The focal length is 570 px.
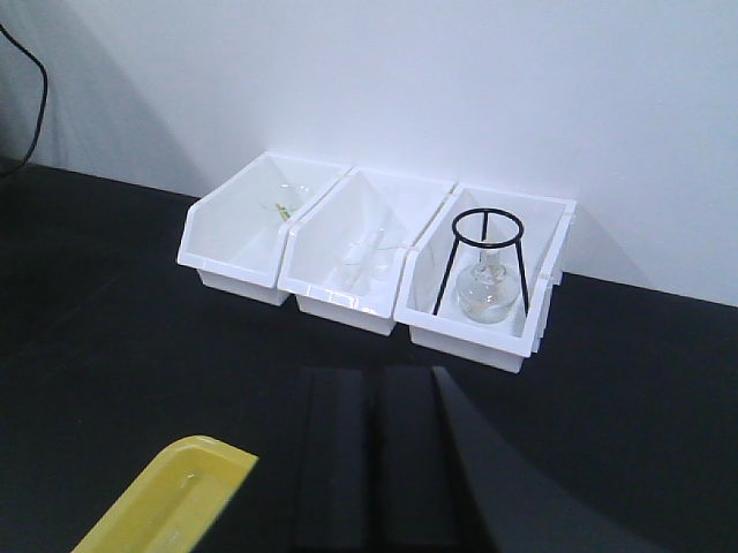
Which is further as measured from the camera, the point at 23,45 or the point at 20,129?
the point at 20,129

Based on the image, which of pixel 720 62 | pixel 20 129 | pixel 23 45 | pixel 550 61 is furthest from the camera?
pixel 20 129

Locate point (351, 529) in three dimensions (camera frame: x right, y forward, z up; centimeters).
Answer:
(-0.2, 7.3, -3.5)

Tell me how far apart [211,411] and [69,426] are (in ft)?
0.503

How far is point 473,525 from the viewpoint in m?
0.071

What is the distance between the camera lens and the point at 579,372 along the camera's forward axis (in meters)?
0.646

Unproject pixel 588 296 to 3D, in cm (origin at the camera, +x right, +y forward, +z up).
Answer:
(29.0, 75.2, -5.0)

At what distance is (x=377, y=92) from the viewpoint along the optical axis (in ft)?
2.517

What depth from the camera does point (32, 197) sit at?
107.7cm

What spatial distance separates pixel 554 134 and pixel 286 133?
0.395 m

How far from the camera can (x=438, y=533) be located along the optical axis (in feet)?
0.249

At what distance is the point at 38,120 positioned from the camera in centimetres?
109.7

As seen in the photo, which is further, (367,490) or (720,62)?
(720,62)

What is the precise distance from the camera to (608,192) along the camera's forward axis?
2.332ft

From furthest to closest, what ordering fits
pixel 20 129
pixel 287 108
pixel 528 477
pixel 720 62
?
1. pixel 20 129
2. pixel 287 108
3. pixel 720 62
4. pixel 528 477

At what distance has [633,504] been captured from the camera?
0.517 metres

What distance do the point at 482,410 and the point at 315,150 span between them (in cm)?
46.4

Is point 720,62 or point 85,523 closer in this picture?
point 85,523

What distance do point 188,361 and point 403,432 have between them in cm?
65.2

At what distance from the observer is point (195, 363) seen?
0.694m

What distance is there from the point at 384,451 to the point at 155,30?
923mm

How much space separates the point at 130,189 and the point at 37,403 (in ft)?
1.713

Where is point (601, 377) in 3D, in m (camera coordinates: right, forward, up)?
(0.260, 0.640, -0.133)
